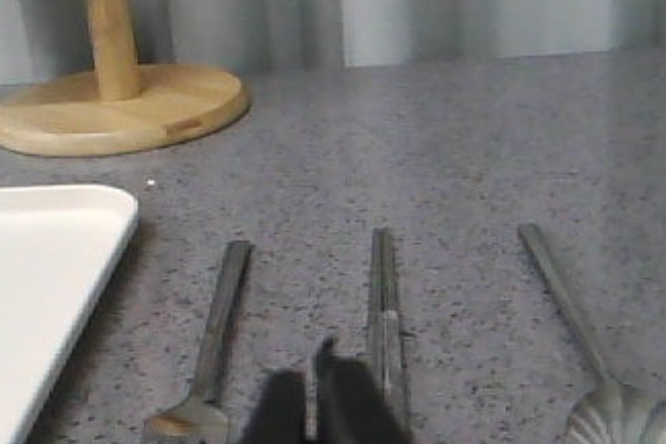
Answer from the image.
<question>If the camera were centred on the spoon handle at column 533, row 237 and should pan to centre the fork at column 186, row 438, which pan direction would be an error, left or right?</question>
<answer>Right.</answer>
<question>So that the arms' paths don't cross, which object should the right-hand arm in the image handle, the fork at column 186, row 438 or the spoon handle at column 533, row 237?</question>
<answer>The spoon handle.</answer>
